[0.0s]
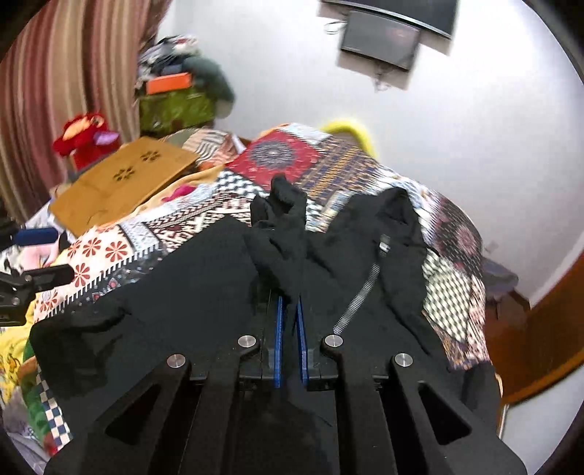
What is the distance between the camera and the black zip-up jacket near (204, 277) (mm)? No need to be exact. 282 millimetres
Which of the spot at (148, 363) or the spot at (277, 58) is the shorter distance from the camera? The spot at (148, 363)
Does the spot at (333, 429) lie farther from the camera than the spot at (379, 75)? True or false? False
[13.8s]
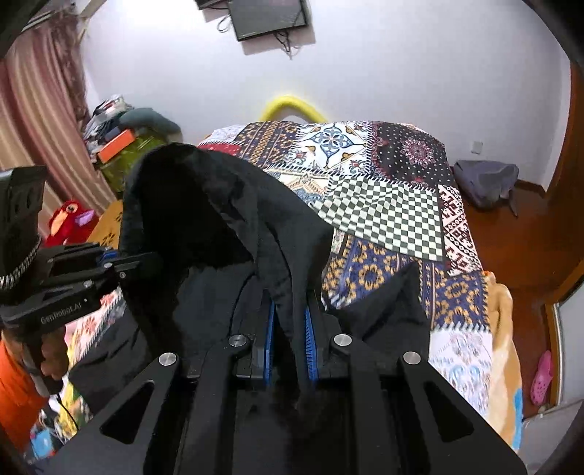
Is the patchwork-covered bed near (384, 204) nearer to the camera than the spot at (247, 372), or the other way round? The spot at (247, 372)
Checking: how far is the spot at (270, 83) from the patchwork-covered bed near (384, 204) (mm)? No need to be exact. 1095 millimetres
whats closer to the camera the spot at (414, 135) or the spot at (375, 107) The spot at (414, 135)
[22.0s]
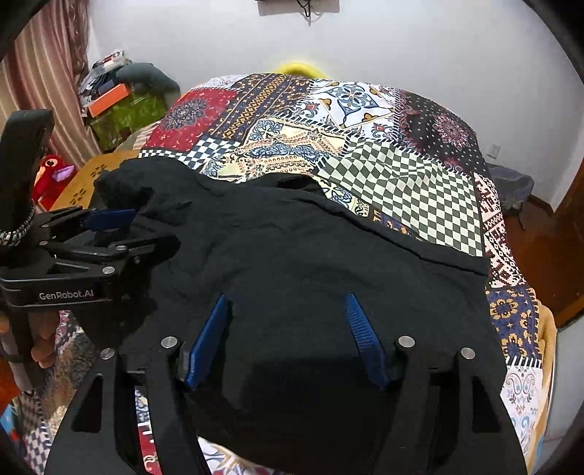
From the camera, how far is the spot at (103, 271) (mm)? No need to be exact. 87 millimetres
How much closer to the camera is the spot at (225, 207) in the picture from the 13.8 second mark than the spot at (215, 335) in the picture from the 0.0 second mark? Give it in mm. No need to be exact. 83 millimetres
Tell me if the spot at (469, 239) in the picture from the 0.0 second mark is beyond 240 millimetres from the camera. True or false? True
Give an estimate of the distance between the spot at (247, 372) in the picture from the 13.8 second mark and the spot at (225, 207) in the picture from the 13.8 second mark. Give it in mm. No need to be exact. 110 millimetres
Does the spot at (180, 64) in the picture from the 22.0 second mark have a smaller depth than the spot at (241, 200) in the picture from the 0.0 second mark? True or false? False
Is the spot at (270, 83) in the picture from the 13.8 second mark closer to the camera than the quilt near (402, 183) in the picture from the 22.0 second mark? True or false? False
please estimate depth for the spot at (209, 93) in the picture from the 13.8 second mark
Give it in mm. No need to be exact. 1164 millimetres
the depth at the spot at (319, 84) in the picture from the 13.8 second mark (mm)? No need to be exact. 1017 millimetres
